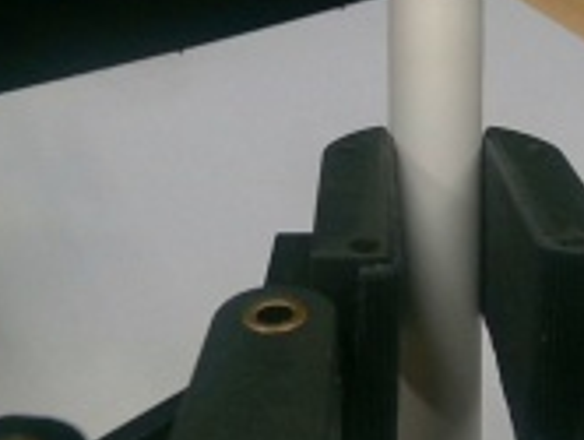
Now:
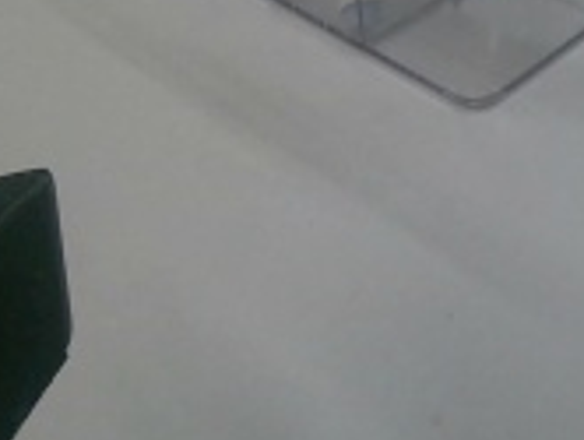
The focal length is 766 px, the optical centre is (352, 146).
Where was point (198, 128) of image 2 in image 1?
out of view
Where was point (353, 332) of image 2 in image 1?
out of view
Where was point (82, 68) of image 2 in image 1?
out of view
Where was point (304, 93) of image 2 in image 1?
out of view
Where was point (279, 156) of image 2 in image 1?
out of view
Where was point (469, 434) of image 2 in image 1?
out of view
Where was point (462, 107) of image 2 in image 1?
out of view
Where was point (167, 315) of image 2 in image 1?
out of view
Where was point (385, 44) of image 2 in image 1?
out of view
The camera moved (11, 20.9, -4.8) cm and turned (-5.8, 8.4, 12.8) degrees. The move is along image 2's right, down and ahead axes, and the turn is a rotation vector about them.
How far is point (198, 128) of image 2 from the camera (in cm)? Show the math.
Match in image 1: out of view, so can't triangulate
Depth by eye ≈ 20.0 cm
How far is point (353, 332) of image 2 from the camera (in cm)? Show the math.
Match in image 1: out of view, so can't triangulate
Depth by eye ≈ 15.0 cm
